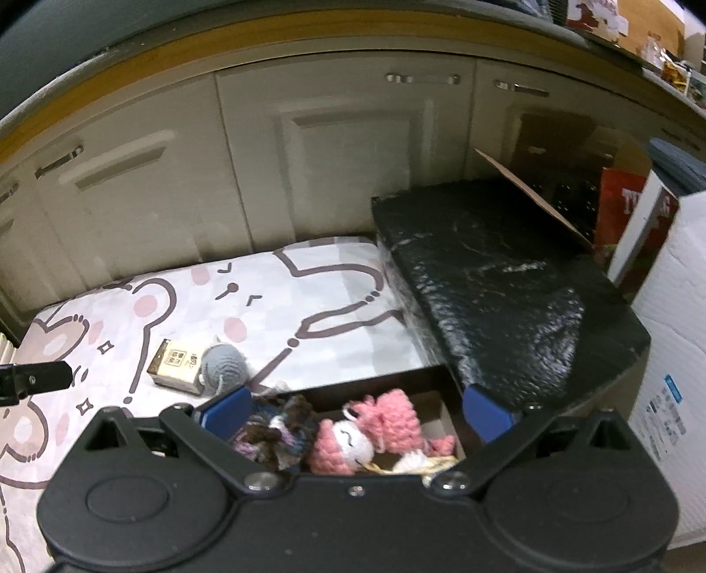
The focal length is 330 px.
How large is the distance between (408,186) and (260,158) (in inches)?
8.53

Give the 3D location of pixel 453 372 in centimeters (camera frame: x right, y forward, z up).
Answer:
(8.0, 26.8, -5.4)

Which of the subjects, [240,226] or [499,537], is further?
[240,226]

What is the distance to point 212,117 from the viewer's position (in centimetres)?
32.0

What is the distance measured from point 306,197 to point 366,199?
88 mm

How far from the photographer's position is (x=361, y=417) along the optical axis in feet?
0.85

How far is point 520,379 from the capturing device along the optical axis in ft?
0.81

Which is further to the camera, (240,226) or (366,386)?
(240,226)

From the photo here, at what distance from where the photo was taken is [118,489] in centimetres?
4.3

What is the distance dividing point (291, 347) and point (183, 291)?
20.1 centimetres

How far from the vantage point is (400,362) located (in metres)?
0.35

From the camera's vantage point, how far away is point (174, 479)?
50 mm

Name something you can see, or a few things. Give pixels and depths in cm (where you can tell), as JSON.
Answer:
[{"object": "white carton", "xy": [680, 352]}, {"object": "cartoon-bear mat", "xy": [110, 318], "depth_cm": 39.7}, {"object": "red package", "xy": [626, 211], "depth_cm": 31.8}, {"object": "open box", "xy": [435, 425], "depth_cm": 28.8}, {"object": "grey crocheted toy", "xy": [223, 363], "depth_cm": 30.0}]

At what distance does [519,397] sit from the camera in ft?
0.78

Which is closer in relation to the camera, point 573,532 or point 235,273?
point 573,532

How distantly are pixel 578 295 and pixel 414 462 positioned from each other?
0.802 feet

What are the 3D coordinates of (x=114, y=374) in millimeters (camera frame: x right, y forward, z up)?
(-321, 333, -85)

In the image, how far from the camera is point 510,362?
25.9 cm
